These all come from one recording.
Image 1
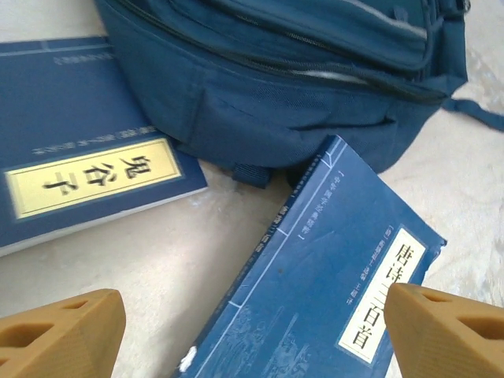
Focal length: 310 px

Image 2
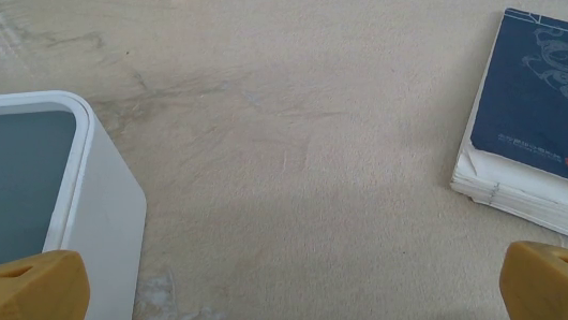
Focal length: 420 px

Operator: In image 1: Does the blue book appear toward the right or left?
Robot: left
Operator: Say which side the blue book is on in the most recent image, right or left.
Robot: right
